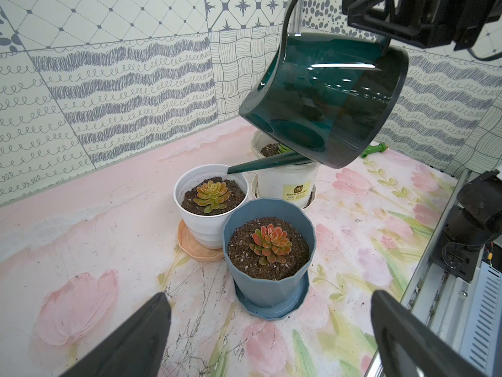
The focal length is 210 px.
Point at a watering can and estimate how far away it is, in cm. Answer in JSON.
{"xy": [323, 97], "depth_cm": 23.7}
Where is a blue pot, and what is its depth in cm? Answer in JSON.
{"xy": [265, 292], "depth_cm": 28.1}
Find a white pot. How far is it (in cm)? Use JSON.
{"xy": [204, 226], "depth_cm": 33.3}
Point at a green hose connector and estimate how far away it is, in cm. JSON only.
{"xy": [382, 148], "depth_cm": 69.8}
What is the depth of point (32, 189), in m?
0.523
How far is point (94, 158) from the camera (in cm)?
58.7
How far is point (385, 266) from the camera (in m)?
0.421
